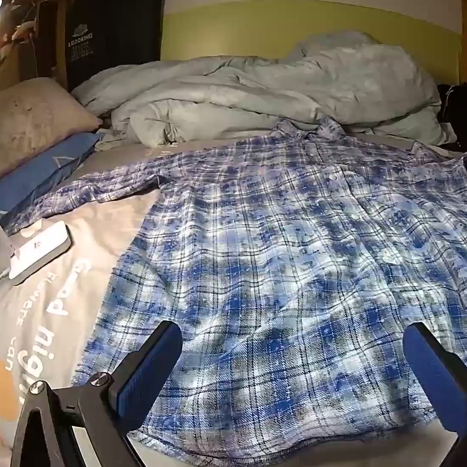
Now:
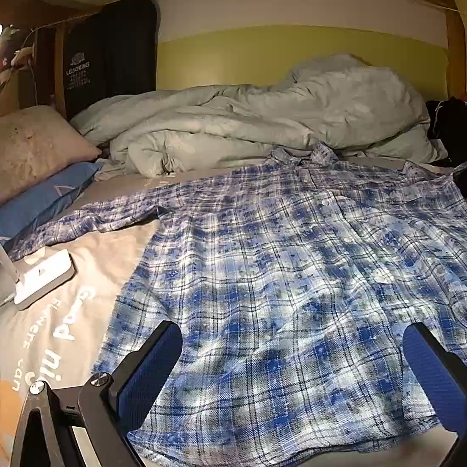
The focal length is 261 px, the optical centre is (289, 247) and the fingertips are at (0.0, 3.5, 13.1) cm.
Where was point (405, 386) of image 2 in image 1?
[411, 373]
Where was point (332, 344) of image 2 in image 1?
[338, 325]
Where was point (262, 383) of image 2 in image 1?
[263, 364]
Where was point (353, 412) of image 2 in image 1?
[359, 399]
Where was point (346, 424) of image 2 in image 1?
[351, 412]
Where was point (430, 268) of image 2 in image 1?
[439, 251]
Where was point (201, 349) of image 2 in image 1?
[200, 326]
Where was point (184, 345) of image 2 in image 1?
[182, 322]
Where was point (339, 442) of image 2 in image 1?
[344, 431]
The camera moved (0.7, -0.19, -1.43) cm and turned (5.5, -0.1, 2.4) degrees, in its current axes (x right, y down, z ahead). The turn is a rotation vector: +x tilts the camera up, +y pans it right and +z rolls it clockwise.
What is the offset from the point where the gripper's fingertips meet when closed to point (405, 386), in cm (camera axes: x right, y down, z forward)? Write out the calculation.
In image 1: (411, 373)
Lens distortion: too large to triangulate
Depth: about 17.4 cm
Right of the camera: about 9.4 cm
Down from the camera: about 11.2 cm
From the fingertips = (right, down, depth) - fingertips = (9.4, 11.2, 17.4) - (0.0, 3.5, 13.1) = (9.4, 7.7, 4.3) cm
Between the fingers? no
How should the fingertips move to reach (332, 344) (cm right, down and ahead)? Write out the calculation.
In image 1: (338, 325)
Lens distortion: small
Without the rotation = (338, 325) rotated by (-5.5, 0.1, -2.4) degrees = (344, 351)
Parallax in x = 344 - 332 = 12 px
Pixels from centre = 344 - 289 = 55 px
Depth = (focal length * move right - pixels from centre * move ahead) / parallax = (261 * 0.7 - 55 * (-1.43)) / 12 = (182.7 - (-78.65)) / 12 = 261.35 / 12 = 21.8 cm
Right of the camera: about 3.8 cm
Down from the camera: about 8.6 cm
From the fingertips = (right, down, depth) - fingertips = (3.8, 8.6, 21.8) - (0.0, 3.5, 13.1) = (3.8, 5.1, 8.7) cm
Between the fingers? no
